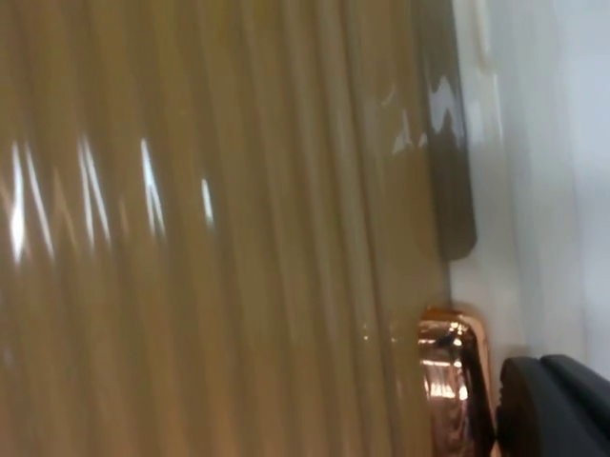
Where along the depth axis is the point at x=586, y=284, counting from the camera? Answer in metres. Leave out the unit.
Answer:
0.233
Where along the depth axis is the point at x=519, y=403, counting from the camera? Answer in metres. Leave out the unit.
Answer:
0.115
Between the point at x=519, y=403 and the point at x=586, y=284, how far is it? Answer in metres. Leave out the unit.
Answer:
0.137
